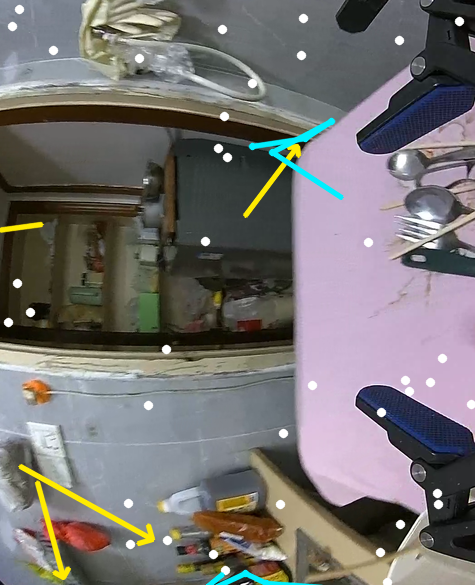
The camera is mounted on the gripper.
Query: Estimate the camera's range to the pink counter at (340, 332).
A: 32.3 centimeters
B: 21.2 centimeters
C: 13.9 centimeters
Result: A
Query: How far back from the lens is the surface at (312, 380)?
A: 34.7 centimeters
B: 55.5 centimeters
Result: A
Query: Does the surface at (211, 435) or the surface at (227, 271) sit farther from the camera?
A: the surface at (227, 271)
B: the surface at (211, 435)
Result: A
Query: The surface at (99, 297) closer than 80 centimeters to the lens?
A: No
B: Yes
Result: A
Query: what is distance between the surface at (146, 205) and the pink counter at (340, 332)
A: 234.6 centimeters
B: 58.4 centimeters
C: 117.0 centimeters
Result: C
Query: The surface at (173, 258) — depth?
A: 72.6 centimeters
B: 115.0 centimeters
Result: B
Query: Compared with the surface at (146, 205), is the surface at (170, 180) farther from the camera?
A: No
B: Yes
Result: A
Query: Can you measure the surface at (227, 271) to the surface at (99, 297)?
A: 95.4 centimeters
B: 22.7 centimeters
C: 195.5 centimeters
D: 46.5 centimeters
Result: A
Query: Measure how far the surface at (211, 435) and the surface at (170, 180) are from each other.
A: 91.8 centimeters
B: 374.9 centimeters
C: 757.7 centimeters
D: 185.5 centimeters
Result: A
